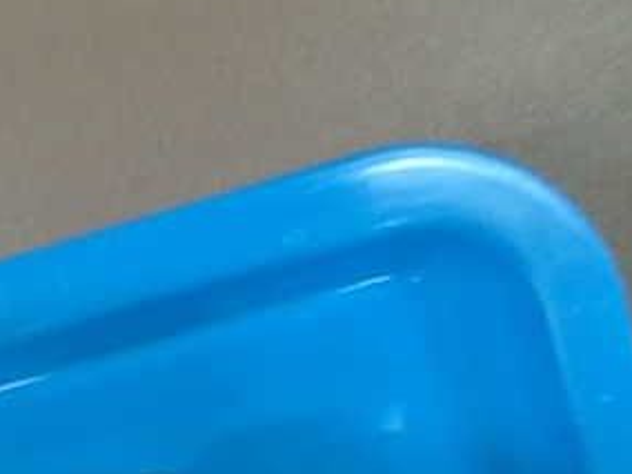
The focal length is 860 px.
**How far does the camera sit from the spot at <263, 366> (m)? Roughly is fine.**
0.18

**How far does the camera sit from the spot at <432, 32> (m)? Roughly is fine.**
0.18

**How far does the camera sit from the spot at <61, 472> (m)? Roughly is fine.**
0.18

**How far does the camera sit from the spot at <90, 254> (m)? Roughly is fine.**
0.14

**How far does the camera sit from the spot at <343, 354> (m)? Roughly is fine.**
0.18

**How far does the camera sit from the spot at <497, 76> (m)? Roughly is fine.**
0.18

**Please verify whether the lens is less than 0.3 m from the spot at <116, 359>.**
yes

